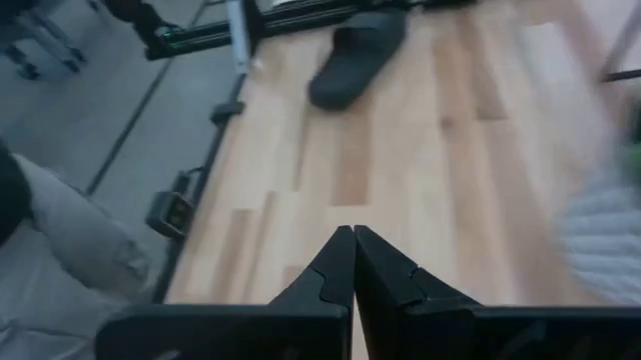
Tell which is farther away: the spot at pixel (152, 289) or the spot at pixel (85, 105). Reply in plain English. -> The spot at pixel (85, 105) is further away.
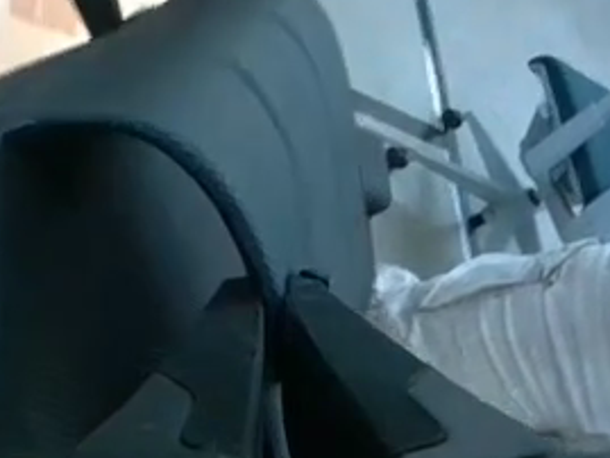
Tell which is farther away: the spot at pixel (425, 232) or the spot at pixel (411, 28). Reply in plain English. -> The spot at pixel (411, 28) is further away.
